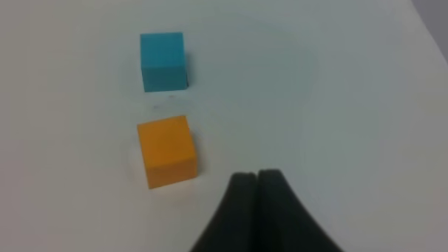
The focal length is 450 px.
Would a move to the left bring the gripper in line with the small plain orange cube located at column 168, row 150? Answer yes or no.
Yes
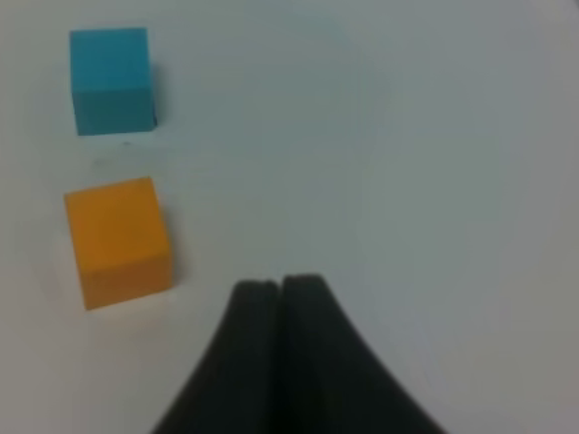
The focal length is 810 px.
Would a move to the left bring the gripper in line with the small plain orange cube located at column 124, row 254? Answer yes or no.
Yes
